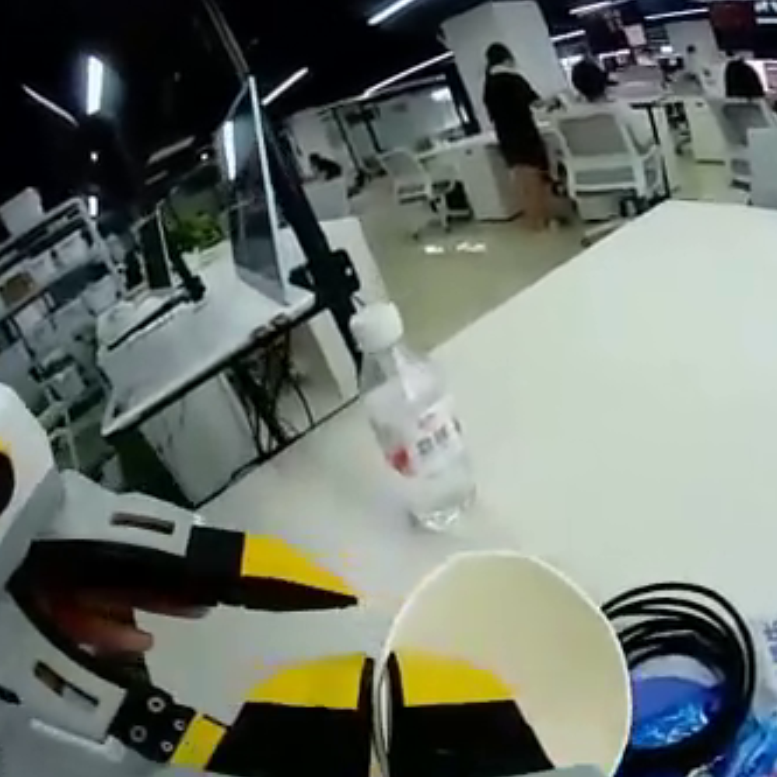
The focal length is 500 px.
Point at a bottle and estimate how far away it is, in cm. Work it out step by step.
Location: (402, 388)
Opposite edges: (375, 427), (450, 402)
Size in pixels = sqrt((450 - 375)^2 + (427 - 402)^2) = 79 px
True size: about 5.2 cm
Distance from the camera = focal length * true size / size in pixels = 500 * 5.2 / 79 = 32.9 cm
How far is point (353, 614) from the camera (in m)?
0.339
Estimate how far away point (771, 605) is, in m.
0.204
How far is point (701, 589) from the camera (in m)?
0.208
